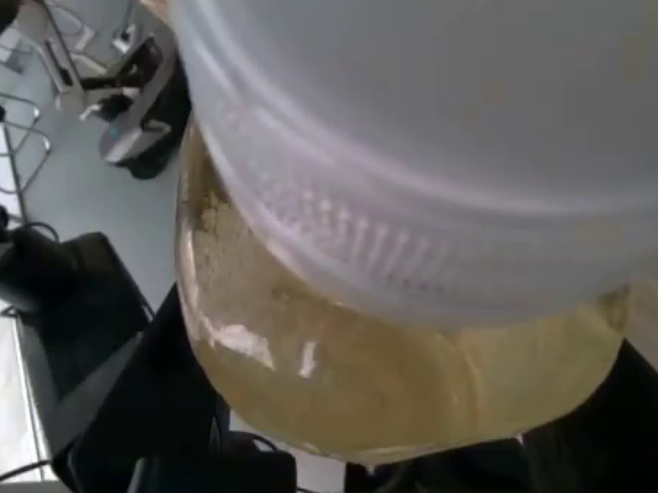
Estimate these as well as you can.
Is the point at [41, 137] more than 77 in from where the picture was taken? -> yep
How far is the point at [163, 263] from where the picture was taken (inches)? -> approx. 70.7 in
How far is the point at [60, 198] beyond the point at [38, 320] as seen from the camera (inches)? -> approx. 77.3 in
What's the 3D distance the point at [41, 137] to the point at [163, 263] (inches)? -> approx. 68.3 in
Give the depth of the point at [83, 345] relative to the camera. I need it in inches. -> approx. 18.5 in
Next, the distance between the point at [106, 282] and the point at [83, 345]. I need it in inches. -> approx. 3.1 in
